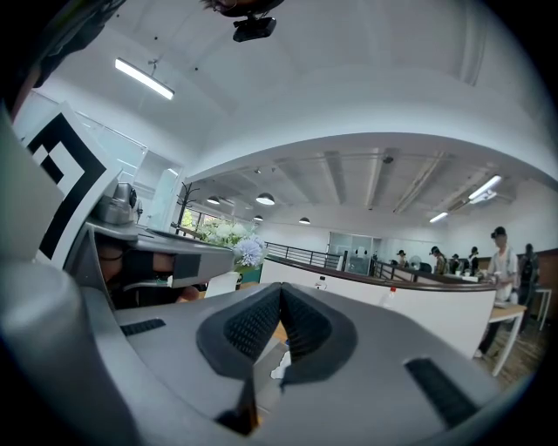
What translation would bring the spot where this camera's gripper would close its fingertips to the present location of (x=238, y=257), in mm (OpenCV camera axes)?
(-78, 21, 146)

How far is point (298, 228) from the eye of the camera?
239.31 inches

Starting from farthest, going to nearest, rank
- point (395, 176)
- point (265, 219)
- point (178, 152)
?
point (265, 219)
point (395, 176)
point (178, 152)

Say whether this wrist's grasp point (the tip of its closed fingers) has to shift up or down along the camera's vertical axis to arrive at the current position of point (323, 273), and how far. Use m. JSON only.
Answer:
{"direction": "down", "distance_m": 0.284}

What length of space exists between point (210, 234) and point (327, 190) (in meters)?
4.88

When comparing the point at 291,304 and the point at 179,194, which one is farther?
the point at 179,194

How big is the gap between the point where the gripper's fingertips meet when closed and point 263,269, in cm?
95.8

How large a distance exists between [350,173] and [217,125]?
3.73 m

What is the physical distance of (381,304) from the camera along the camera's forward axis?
0.57m

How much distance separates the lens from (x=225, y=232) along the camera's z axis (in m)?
0.28

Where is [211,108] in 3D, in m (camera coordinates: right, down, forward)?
(-1.497, -2.427, 2.130)

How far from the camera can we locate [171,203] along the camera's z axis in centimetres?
242.8

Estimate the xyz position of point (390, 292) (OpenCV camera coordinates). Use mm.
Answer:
(582, 382, 531)

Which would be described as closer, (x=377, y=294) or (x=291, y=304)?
(x=291, y=304)

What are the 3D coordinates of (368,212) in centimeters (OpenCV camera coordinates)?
(363.6, -35.9, 489.1)

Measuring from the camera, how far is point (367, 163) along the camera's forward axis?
2813mm

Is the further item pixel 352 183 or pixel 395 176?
pixel 352 183

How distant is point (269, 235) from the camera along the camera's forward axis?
667.5 centimetres

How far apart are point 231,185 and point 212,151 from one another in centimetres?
319.6

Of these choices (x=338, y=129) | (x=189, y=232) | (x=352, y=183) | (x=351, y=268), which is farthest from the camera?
(x=351, y=268)

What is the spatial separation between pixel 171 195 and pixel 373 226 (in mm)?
6655

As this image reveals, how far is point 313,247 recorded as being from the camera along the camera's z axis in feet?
18.27

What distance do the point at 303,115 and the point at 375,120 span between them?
798mm

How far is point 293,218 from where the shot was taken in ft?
20.54

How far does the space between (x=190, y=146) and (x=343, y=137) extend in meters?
3.31

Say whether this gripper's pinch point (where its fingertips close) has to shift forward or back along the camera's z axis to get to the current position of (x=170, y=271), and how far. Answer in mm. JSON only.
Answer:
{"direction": "back", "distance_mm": 32}

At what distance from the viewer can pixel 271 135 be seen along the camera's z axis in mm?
1454
